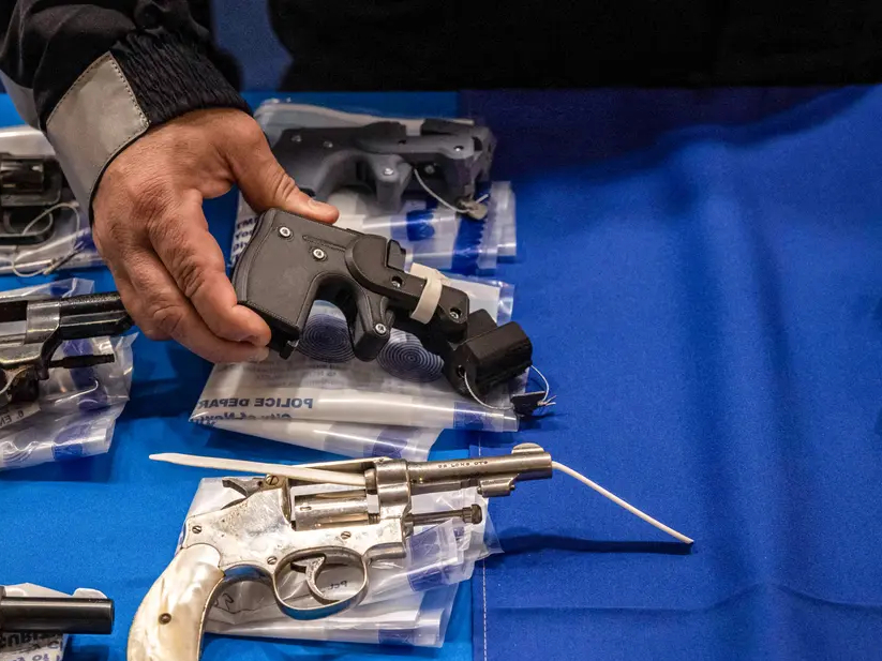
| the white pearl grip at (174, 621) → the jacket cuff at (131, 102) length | 27.7 centimeters. |
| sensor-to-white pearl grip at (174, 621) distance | 76.0 centimeters. |
